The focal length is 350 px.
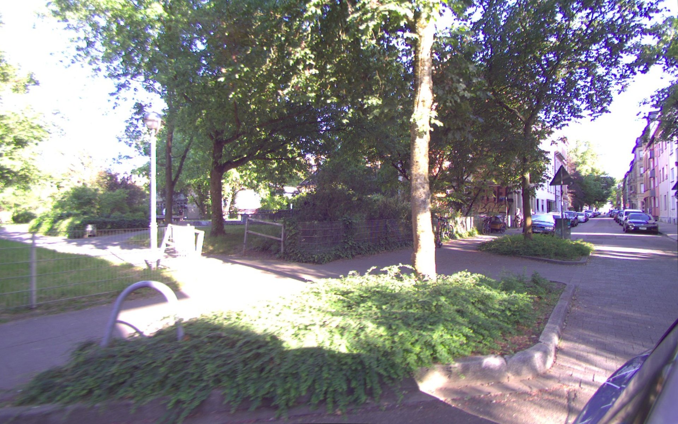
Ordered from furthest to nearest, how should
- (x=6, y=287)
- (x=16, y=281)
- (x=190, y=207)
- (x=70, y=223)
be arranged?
(x=190, y=207) → (x=70, y=223) → (x=16, y=281) → (x=6, y=287)

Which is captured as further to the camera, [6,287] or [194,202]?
[194,202]

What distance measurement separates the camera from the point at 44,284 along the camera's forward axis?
21.7 ft

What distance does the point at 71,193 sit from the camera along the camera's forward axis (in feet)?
79.3

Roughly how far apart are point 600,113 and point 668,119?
7295mm

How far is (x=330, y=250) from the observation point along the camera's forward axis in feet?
34.4

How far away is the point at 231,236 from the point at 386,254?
6.97 metres

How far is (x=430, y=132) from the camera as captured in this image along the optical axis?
5262 millimetres

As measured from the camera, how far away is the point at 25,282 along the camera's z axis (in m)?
6.76

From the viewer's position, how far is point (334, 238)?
11507 mm

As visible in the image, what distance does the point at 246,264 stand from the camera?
968 cm

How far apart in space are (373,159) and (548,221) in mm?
11183

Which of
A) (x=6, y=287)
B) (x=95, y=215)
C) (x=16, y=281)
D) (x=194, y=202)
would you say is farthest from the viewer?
(x=194, y=202)

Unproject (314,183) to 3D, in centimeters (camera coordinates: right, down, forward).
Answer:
(-66, -76, 1129)

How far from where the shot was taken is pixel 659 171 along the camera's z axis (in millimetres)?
48917

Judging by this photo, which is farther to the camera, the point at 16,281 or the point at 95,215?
the point at 95,215

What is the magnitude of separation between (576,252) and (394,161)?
13.3m

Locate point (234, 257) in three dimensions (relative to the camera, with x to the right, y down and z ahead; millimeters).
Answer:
(-3187, 1529, 11195)

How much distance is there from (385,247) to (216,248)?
624 cm

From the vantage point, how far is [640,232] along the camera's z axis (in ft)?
77.0

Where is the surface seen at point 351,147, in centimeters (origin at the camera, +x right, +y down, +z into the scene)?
(98, -327, 1974)

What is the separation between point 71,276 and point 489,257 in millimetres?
11047

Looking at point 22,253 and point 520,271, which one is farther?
point 22,253
